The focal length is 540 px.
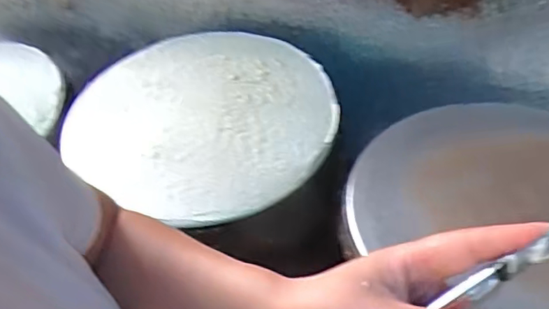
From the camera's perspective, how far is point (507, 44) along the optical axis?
83.2cm

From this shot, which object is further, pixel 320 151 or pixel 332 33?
pixel 332 33

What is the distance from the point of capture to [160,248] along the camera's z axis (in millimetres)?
382

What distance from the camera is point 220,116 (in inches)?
30.50

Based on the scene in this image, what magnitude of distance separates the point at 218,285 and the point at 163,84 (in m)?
0.554

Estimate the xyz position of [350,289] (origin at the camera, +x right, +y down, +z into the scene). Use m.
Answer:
(0.040, 0.071, 0.287)

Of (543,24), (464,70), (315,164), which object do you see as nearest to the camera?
(315,164)

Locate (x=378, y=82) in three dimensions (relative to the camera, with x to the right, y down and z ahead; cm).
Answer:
(19.1, -13.2, 100.5)

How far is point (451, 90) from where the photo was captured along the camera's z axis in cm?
94.0

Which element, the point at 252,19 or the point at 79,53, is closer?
the point at 79,53

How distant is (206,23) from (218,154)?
18.01 inches

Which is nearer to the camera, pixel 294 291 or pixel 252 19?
pixel 294 291

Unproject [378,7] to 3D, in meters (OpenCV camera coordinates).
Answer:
(0.175, -0.246, 0.913)

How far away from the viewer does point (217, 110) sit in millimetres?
788

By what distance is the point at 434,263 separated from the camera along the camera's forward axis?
28.3cm

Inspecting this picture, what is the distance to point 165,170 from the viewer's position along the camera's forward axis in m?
0.711

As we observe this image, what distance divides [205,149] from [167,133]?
68 mm

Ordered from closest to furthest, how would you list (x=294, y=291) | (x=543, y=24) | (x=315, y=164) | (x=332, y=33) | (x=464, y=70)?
(x=294, y=291), (x=315, y=164), (x=543, y=24), (x=464, y=70), (x=332, y=33)

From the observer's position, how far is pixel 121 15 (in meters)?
1.110

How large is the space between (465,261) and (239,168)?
1.495ft

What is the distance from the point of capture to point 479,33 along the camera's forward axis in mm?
852

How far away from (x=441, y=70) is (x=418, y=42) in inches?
2.47

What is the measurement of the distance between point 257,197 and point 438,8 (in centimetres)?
44.0
